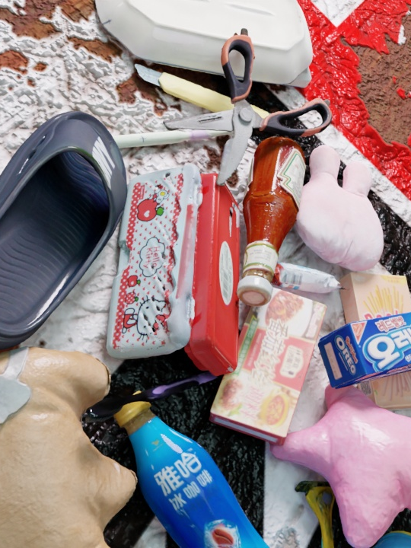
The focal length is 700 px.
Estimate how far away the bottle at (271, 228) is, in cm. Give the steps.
Edges: (286, 138), (247, 305)
True size parallel to the image plane ≈ 18.1 cm
Size in the image = √((286 − 247)² + (305 − 138)²) = 171 px
Distance = focal length × true size ÷ size in the image = 700 × 18.1 ÷ 171 = 74.1 cm
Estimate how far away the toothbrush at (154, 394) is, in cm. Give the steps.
Edges: (82, 419), (208, 372)
True size parallel to the image plane ≈ 11.6 cm
Size in the image = √((208 − 82)² + (419 − 372)²) = 134 px
Distance = focal length × true size ÷ size in the image = 700 × 11.6 ÷ 134 = 60.6 cm
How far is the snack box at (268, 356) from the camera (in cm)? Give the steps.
Edges: (292, 293), (245, 434)
True size parallel to the image plane ≈ 14.6 cm
Size in the image = √((292 − 245)² + (434 − 293)²) = 149 px
Distance = focal length × true size ÷ size in the image = 700 × 14.6 ÷ 149 = 68.6 cm
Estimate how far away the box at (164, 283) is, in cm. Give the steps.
Edges: (188, 164), (167, 354)
True size parallel to the image plane ≈ 18.5 cm
Size in the image = √((188 − 167)² + (354 − 164)²) = 191 px
Distance = focal length × true size ÷ size in the image = 700 × 18.5 ÷ 191 = 67.8 cm
